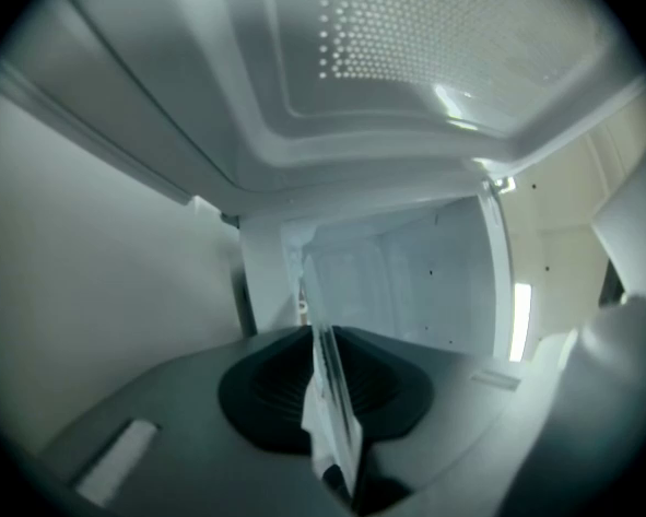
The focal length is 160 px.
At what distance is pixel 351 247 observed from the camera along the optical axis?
31.2 cm

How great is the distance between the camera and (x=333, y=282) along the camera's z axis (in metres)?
0.32

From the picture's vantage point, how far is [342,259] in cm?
31.6

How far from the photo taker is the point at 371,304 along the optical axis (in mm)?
314

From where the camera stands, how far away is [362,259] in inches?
12.40
